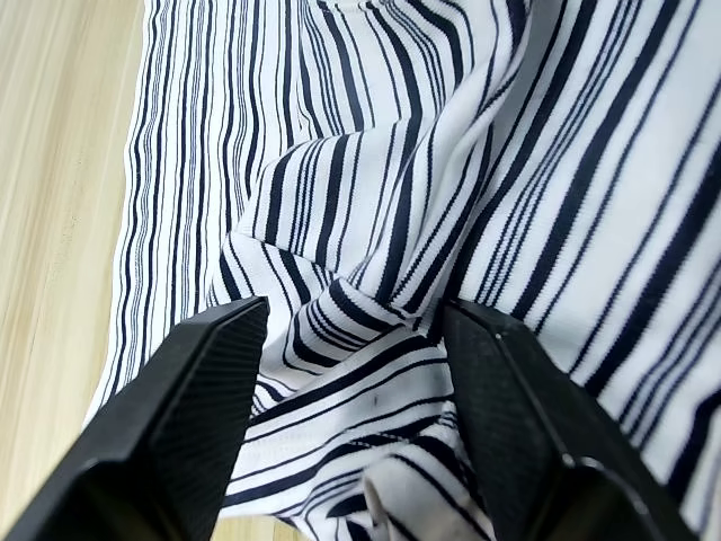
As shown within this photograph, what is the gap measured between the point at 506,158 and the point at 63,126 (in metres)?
0.384

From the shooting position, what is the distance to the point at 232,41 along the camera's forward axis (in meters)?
0.182

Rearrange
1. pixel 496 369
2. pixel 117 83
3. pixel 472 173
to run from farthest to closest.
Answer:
pixel 117 83
pixel 472 173
pixel 496 369

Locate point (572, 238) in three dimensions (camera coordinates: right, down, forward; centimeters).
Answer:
(4.9, -1.2, 8.0)

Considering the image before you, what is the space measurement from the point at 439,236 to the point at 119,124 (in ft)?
0.874

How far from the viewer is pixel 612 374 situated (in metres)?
0.073

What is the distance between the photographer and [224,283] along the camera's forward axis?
135 millimetres

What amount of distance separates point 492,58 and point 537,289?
6.0 cm

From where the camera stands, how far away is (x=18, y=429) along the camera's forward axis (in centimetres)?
24.5

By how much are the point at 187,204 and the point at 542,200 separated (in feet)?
0.551

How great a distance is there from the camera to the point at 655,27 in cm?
7.6

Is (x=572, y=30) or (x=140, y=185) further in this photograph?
(x=140, y=185)

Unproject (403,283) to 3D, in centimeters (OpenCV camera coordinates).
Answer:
(1.0, -0.2, 8.9)

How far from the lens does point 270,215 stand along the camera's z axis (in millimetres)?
127

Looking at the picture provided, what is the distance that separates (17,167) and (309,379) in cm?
43.9

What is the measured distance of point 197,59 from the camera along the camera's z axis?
0.656 ft

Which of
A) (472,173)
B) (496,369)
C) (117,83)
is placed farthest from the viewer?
(117,83)

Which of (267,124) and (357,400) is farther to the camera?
(267,124)

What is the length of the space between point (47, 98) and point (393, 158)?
422 millimetres

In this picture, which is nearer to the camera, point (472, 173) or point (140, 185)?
point (472, 173)

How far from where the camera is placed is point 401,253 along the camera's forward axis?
0.088 meters

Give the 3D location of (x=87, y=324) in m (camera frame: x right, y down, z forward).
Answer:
(-0.175, 0.022, 0.216)

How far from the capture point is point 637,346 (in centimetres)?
7.2
